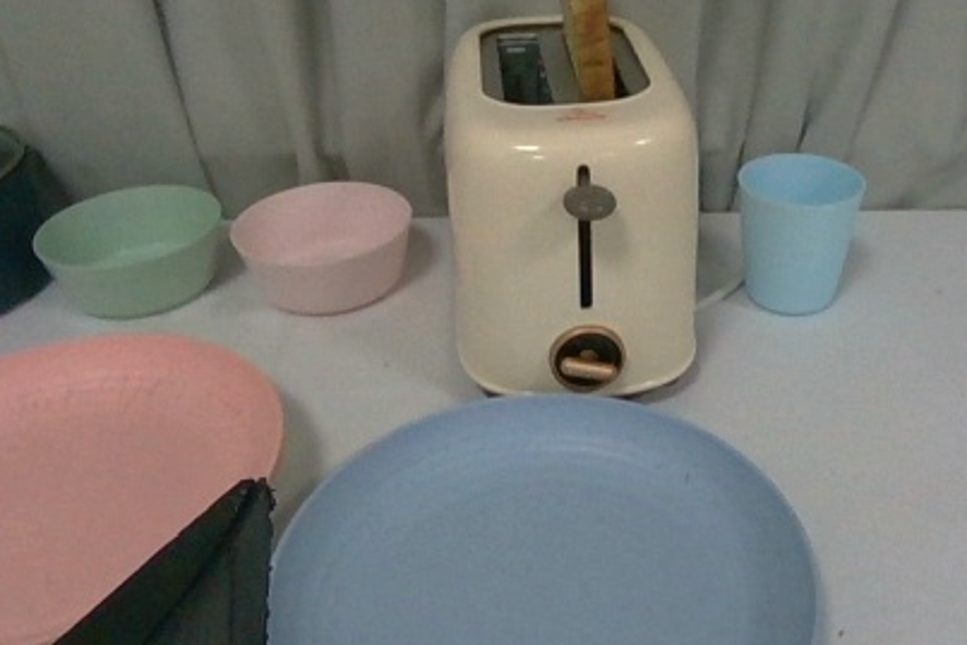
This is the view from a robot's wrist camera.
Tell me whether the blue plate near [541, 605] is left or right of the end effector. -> left
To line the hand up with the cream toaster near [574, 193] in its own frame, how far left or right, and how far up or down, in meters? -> 0.004 to the right, 0.122 down
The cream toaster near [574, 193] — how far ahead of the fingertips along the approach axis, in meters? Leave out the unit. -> 0.328
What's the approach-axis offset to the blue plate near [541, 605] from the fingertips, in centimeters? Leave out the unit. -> 20.4
